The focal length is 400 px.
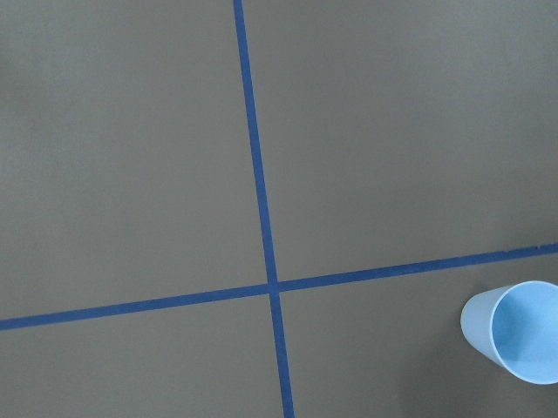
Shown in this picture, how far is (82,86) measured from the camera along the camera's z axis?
44.3cm

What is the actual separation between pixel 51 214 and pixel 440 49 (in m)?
0.450

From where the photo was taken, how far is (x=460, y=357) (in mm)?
391

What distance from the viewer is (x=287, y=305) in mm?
402

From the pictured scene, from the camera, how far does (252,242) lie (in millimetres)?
412

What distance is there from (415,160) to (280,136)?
0.469 ft

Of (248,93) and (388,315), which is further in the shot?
(248,93)

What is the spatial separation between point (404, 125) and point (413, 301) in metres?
0.181

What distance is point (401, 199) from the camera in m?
0.414

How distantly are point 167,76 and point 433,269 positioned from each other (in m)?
0.346

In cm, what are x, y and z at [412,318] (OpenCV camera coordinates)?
(13.1, 10.6, 39.7)

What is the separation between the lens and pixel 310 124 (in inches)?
16.87

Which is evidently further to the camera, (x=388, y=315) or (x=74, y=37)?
(x=74, y=37)

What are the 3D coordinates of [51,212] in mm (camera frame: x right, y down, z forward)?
(-237, 1, 422)

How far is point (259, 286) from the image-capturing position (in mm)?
405

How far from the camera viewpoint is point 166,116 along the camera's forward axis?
43.5cm

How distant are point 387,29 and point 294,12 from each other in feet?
0.341

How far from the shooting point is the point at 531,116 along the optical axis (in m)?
0.422

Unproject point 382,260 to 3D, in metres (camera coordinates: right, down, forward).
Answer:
(0.104, 0.050, 0.406)

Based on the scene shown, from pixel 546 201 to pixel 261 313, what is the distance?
12.21 inches

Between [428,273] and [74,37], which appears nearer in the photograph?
[428,273]
